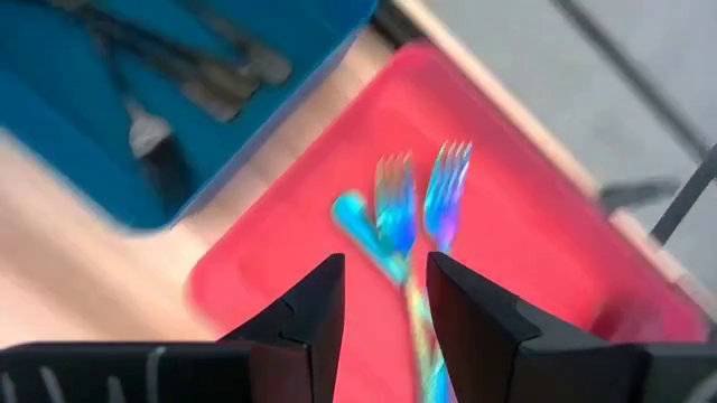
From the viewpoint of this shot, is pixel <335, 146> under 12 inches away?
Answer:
Yes
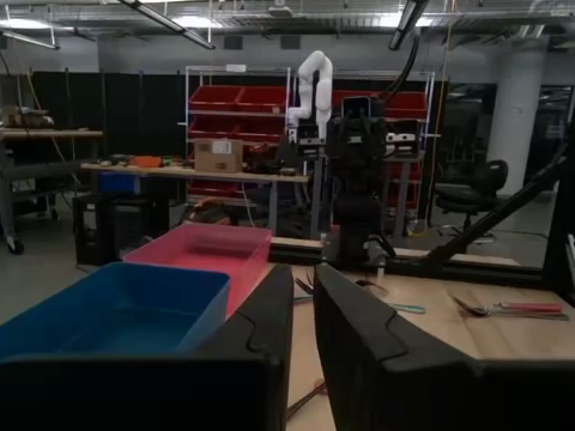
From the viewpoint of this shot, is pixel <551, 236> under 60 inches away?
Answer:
Yes
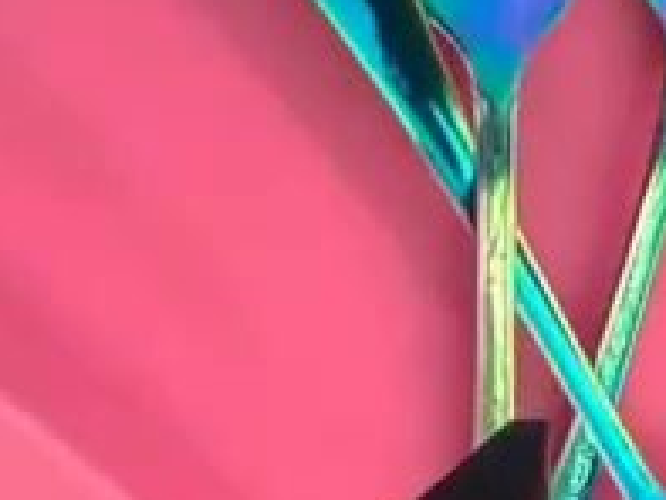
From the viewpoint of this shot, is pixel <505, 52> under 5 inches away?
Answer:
No
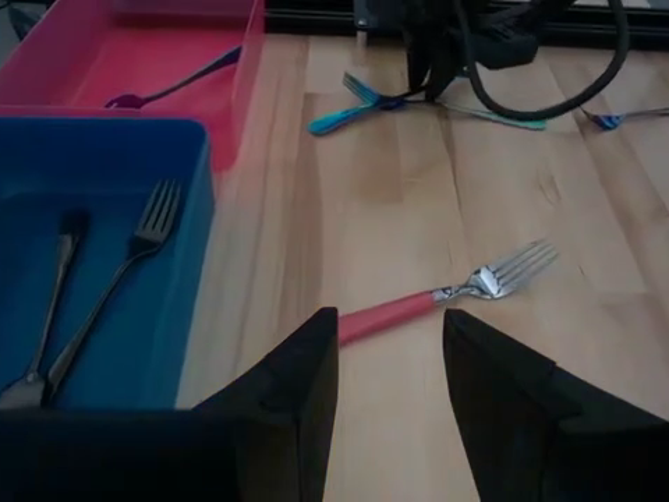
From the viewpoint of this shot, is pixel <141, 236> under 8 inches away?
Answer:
No
